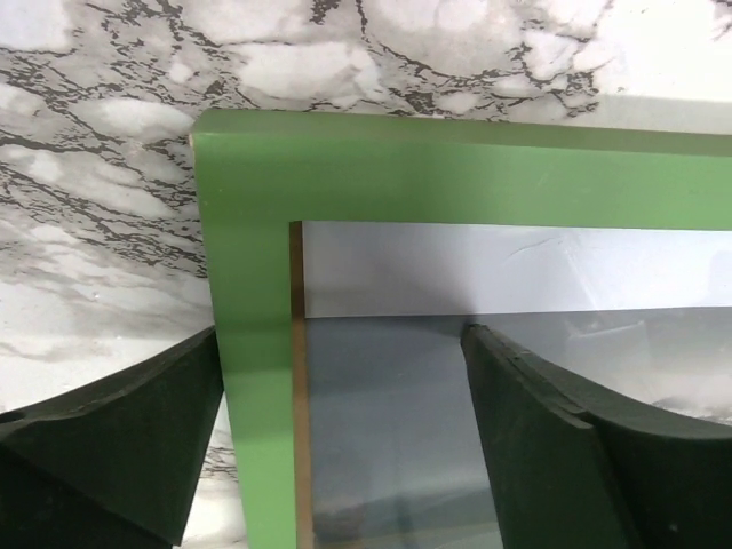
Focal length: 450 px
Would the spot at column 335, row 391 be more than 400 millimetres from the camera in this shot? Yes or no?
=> No
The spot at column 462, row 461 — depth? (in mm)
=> Around 206 millimetres
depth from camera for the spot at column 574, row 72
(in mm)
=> Around 112 millimetres
